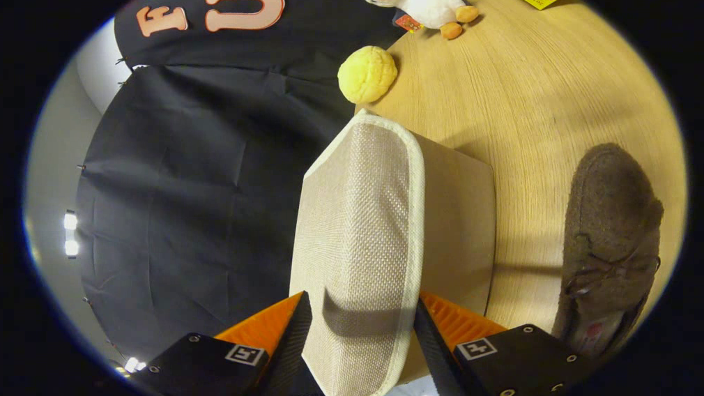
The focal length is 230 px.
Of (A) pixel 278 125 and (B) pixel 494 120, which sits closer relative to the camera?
(B) pixel 494 120

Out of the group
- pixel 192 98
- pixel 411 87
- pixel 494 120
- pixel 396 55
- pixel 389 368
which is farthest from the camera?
pixel 192 98

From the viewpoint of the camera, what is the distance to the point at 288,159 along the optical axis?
0.958 metres

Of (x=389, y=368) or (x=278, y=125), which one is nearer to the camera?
(x=389, y=368)

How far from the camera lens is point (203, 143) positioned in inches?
32.25

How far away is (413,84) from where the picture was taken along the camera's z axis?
410mm

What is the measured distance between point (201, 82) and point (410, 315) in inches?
49.85

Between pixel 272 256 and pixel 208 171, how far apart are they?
19.32 inches

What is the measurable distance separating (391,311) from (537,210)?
0.607 ft

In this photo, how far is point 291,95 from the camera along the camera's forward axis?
0.910 m

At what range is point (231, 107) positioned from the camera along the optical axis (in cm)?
87.5

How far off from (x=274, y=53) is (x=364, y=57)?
0.624m

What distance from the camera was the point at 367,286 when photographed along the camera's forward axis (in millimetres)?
115

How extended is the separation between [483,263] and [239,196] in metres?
0.895

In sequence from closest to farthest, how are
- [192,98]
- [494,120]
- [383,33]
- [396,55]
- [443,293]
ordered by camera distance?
[443,293]
[494,120]
[396,55]
[383,33]
[192,98]

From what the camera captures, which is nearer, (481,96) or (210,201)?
(481,96)

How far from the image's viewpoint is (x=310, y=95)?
0.931 meters

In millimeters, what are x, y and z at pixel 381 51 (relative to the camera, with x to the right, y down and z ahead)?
(68, -400, 436)

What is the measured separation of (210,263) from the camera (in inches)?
30.07

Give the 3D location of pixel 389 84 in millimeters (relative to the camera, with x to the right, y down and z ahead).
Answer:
(87, -312, 477)

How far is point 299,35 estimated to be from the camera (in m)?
0.661

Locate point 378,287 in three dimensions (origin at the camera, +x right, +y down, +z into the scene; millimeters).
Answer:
(14, 56, 115)

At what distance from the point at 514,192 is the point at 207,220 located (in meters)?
0.970
